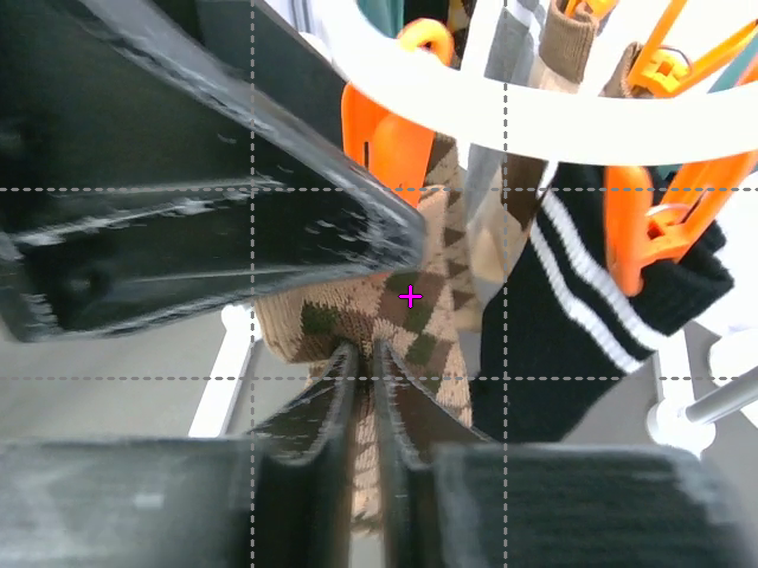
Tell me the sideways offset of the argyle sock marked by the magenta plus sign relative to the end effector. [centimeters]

1.4 centimeters to the right

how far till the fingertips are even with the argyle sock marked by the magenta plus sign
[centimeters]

approximately 1.8 centimeters

